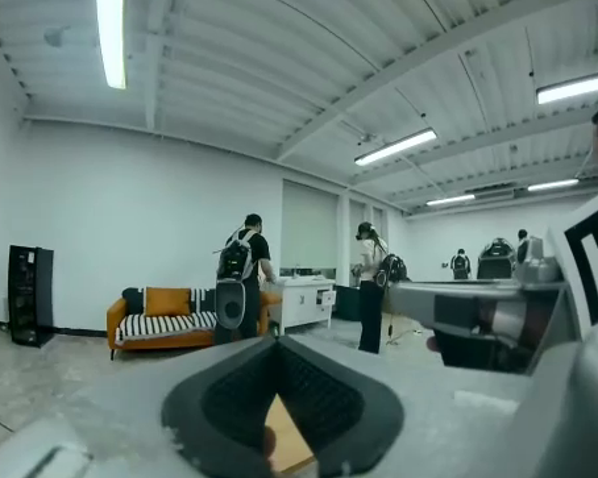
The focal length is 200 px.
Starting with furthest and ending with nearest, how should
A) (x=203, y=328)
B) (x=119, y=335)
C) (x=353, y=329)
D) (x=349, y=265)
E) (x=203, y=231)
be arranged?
(x=349, y=265)
(x=353, y=329)
(x=203, y=231)
(x=203, y=328)
(x=119, y=335)

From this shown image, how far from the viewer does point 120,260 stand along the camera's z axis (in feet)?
5.729

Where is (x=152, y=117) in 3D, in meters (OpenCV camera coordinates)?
(-1.636, -1.407, 1.674)

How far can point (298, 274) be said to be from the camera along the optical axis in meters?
3.454

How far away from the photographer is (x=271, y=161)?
2949 millimetres

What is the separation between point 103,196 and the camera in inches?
64.11

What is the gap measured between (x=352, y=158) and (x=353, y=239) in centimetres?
186.8

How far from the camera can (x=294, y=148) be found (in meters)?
2.617

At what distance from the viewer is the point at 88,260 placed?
4.928 feet

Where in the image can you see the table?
[289,439]

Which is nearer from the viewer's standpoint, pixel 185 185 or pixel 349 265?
pixel 185 185

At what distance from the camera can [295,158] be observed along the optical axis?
322.9cm

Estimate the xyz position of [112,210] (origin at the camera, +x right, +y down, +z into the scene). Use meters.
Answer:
(-2.150, -0.339, 1.702)

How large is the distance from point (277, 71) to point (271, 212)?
1977mm

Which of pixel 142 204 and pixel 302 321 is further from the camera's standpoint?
pixel 302 321

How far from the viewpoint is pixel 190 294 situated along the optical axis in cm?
218.7

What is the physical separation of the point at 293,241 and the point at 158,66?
3.022m

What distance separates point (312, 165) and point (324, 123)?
1.363 meters

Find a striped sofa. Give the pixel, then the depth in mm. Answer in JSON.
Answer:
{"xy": [173, 319], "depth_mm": 1740}
